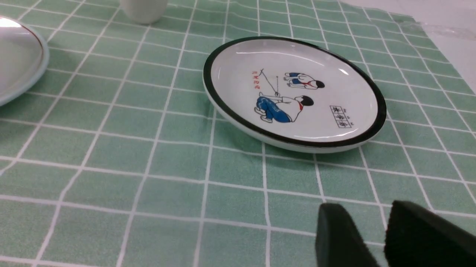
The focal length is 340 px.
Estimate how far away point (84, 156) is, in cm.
26.9
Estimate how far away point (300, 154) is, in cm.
31.4
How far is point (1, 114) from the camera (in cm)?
28.5
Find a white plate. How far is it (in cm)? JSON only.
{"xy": [296, 96], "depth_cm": 36.9}
